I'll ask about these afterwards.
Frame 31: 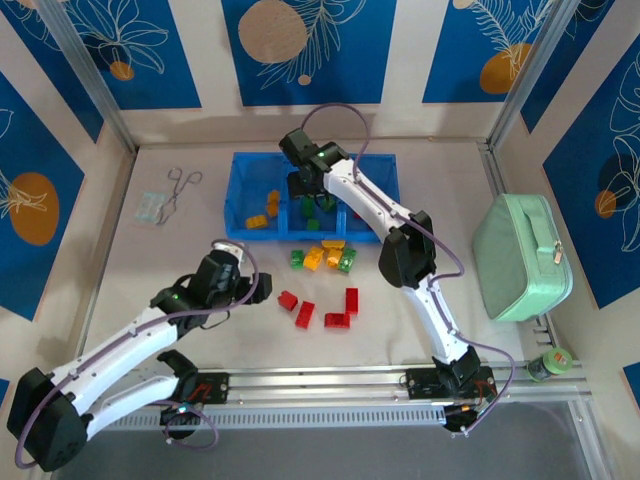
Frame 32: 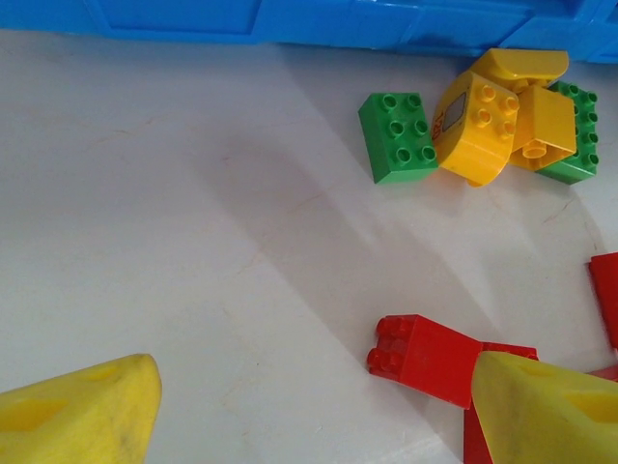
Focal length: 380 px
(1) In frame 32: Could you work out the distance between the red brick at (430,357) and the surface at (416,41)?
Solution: about 17.2 cm
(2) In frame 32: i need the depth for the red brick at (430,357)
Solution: about 17.2 cm
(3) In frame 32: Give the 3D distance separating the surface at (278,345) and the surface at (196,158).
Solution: about 10.3 cm
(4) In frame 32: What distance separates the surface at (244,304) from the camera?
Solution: about 18.5 cm
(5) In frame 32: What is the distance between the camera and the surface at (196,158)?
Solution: about 19.5 cm
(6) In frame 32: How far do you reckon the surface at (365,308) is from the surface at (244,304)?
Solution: about 6.4 cm
